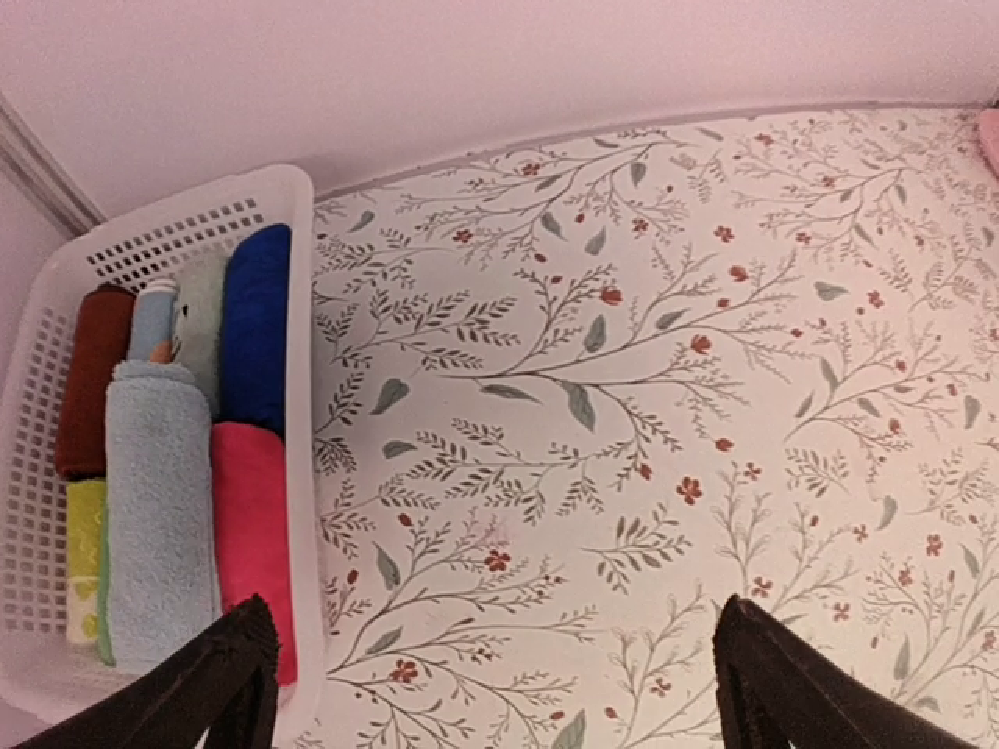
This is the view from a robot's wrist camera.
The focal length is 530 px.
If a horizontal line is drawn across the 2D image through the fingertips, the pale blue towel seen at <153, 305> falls above it.
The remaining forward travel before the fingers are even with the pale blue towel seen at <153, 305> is 26.9 centimeters.
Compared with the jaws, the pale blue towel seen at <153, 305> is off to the left.
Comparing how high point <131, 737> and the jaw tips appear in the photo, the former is lower.
